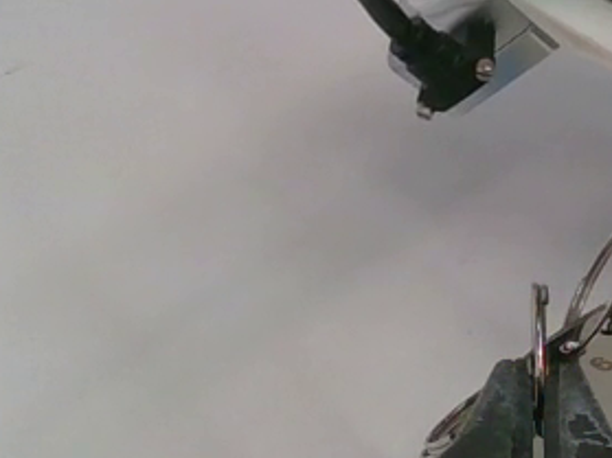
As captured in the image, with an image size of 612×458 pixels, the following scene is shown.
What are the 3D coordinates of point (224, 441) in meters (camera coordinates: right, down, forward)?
(-0.025, 0.069, 0.319)

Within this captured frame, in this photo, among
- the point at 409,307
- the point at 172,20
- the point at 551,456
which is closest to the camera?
the point at 551,456

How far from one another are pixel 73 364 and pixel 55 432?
0.028 metres

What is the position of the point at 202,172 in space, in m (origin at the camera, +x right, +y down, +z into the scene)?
(-0.040, -0.023, 0.419)

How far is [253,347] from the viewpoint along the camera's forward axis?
0.344m

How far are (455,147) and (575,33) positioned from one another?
0.624 ft

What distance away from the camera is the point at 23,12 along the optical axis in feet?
1.798

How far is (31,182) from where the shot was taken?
0.444 meters

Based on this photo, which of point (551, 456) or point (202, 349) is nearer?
point (551, 456)

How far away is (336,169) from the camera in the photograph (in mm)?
397

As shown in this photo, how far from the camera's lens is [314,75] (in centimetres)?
44.7

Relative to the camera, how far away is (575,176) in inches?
14.01

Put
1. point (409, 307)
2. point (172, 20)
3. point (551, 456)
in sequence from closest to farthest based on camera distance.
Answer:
point (551, 456) < point (409, 307) < point (172, 20)

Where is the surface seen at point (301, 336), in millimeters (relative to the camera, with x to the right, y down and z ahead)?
(0, 38, 341)

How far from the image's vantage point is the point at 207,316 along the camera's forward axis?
360 mm

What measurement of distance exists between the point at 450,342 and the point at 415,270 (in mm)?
37

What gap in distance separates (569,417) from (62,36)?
0.453 m

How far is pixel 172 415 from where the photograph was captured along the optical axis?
0.334m

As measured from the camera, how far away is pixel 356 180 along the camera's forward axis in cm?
39.0

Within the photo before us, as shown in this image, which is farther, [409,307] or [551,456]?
[409,307]

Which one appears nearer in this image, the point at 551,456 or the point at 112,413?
the point at 551,456

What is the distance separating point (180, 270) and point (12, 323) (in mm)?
63
